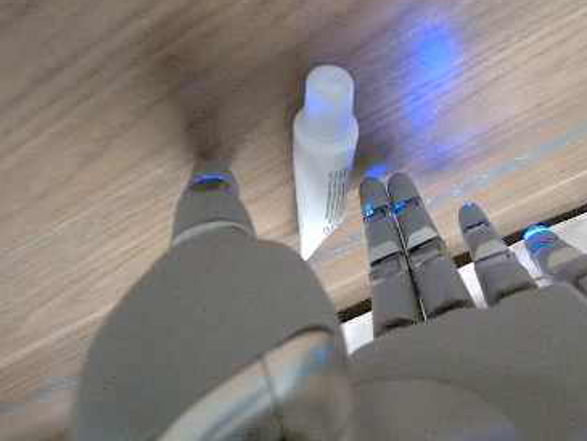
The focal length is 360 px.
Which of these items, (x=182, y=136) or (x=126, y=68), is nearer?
(x=126, y=68)

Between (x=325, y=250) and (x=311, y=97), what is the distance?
0.163m

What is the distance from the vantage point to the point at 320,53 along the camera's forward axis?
120 millimetres

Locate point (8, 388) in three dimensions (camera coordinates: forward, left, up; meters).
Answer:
(0.340, 0.224, -0.126)

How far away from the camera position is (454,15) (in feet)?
0.384

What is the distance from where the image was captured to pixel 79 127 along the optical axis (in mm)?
128

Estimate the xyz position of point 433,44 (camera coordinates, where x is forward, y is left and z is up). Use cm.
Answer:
(12.6, -5.3, 6.1)

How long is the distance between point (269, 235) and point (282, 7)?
0.139m

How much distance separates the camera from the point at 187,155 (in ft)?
0.489

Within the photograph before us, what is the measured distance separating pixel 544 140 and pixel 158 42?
0.752ft

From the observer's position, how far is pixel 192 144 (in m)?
0.144

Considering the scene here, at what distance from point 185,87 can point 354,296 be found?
349 millimetres

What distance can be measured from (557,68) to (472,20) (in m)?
0.071

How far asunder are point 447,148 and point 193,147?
5.24 inches

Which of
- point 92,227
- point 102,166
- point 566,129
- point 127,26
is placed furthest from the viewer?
point 566,129

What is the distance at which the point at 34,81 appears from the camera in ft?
0.366

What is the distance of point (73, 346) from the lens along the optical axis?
299mm

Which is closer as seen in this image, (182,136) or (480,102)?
(182,136)

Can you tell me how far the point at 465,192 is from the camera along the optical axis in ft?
0.817

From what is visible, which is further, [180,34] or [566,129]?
[566,129]

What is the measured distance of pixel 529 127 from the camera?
0.632ft

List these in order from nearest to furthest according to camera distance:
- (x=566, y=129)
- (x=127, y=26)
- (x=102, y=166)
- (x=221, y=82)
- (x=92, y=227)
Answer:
(x=127, y=26) < (x=221, y=82) < (x=102, y=166) < (x=92, y=227) < (x=566, y=129)

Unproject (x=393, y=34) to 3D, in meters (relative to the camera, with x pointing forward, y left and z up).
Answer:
(0.119, -0.035, 0.059)
